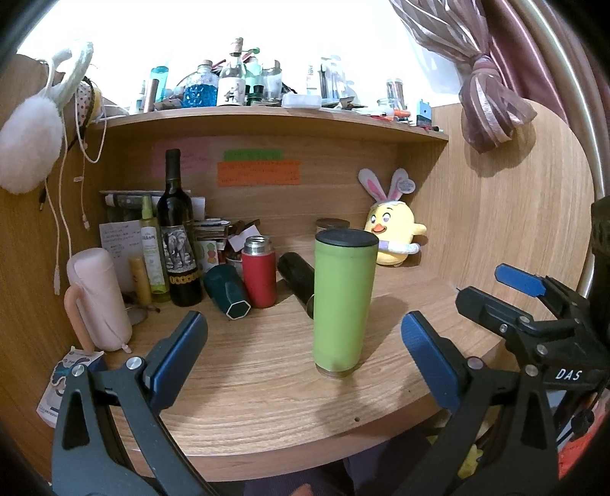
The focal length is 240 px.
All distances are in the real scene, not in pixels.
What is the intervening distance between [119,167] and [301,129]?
1.478 ft

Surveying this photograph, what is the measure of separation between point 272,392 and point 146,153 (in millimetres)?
586

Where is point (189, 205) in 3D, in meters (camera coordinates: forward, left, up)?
(0.385, 0.209, 0.077)

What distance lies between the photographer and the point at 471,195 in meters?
0.423

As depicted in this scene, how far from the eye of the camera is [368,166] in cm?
64.9

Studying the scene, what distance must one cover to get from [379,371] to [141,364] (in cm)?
29.2

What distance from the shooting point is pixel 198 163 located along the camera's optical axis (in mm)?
512

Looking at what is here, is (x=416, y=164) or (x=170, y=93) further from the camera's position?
(x=416, y=164)

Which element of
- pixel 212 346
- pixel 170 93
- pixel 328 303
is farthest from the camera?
pixel 170 93

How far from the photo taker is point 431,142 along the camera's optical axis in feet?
1.675

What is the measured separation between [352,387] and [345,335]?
7.7 cm

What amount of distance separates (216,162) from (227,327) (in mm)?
391

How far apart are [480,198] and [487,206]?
26mm

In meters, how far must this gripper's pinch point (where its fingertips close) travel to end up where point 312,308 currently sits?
0.261

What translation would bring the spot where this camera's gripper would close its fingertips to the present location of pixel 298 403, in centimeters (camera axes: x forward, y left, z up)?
(9.6, 0.7, -14.4)

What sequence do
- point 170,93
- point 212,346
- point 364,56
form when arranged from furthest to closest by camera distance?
point 364,56, point 170,93, point 212,346

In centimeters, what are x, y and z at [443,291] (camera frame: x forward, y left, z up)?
(47.3, -32.6, -10.1)

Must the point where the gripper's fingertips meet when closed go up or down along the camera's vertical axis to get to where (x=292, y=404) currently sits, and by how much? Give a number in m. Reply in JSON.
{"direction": "down", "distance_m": 0.144}

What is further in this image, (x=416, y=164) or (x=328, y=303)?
(x=416, y=164)

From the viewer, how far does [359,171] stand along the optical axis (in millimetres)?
646

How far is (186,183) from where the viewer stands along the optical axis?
517 mm

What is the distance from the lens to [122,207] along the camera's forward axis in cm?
36.4

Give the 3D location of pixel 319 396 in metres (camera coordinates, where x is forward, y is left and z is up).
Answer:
(0.238, -0.018, -0.176)

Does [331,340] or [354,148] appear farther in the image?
[354,148]

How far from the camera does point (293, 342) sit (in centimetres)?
33.6

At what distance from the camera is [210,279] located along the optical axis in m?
0.397

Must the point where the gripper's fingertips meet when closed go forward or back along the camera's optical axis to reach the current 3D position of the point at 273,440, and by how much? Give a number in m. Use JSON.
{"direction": "forward", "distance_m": 0.046}
